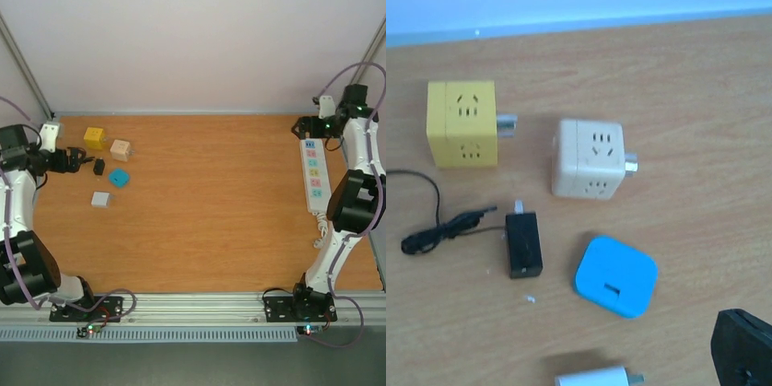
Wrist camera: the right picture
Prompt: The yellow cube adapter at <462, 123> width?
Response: approx. 80 mm

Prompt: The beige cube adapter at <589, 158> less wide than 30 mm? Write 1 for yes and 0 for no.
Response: 0

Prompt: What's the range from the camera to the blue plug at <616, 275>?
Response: approx. 306 mm

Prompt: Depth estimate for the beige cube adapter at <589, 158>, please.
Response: approx. 304 mm

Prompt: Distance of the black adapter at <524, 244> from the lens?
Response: approx. 289 mm

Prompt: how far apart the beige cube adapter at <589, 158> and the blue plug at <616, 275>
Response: approx. 102 mm

